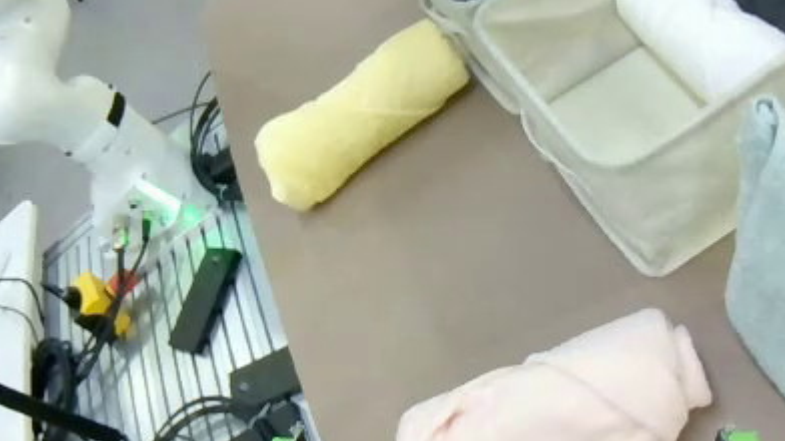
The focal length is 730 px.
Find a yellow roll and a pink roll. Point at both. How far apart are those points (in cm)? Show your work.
Yellow roll: at (311, 147), depth ≈ 67.2 cm
Pink roll: at (605, 397), depth ≈ 44.3 cm
Gap in the image plane ≈ 31.0 cm
Depth gap = 67.2 - 44.3 = 22.9 cm
Straight-line distance = sqrt(gap in the image plane^2 + depth gap^2) = sqrt(31.0^2 + 22.9^2) = 38.5 cm
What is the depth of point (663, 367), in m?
0.443
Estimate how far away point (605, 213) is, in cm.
52.9
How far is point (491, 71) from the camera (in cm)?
65.0
